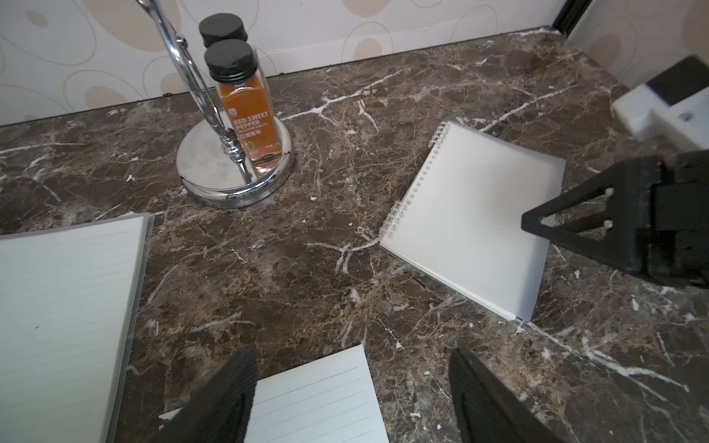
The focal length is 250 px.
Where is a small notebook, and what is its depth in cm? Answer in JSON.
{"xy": [451, 228], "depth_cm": 28.4}
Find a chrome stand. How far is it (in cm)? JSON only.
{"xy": [215, 170], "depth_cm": 29.5}
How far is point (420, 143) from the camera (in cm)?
34.6
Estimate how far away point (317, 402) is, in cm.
20.9
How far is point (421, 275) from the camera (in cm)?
26.0
